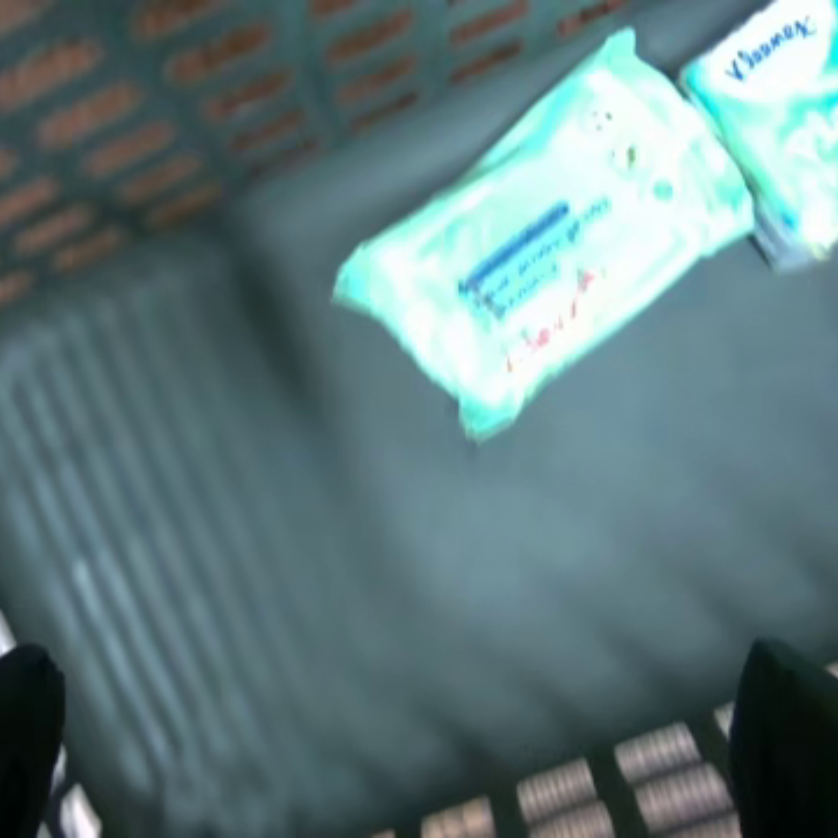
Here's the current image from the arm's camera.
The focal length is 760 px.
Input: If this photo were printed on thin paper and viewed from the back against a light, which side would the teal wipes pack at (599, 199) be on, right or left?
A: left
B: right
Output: A
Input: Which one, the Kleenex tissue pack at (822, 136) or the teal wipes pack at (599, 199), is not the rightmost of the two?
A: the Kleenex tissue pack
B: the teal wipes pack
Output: B
